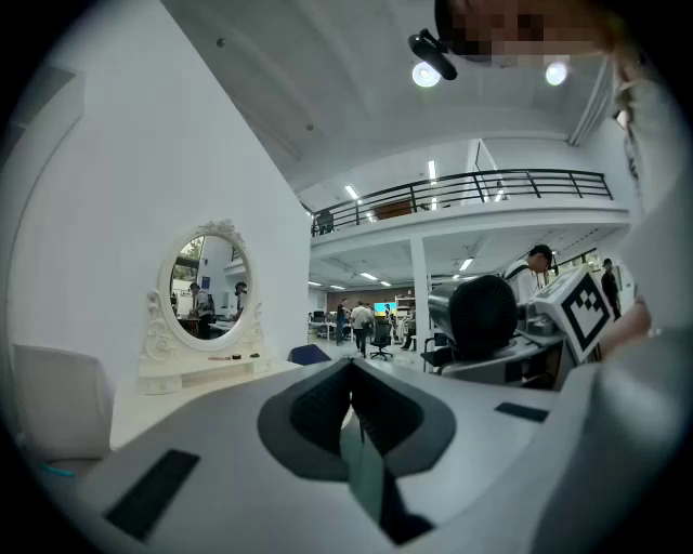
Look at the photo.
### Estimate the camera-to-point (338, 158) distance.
About 369 centimeters

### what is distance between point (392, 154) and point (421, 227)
About 234 centimeters

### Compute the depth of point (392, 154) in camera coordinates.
About 339 centimeters

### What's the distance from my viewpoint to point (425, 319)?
About 238 centimeters

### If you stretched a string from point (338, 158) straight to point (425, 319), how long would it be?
About 423 centimeters

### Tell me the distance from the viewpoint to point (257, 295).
About 92 centimeters

